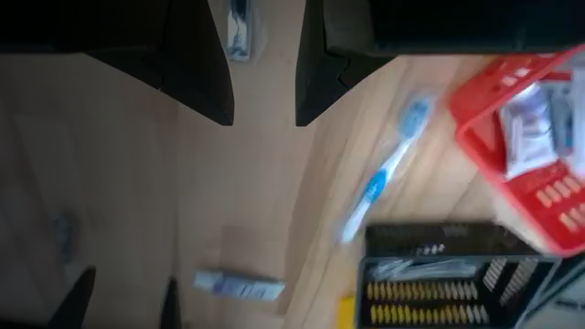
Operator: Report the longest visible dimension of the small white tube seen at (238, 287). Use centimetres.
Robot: 10.1
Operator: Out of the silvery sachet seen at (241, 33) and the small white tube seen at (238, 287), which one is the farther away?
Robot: small white tube
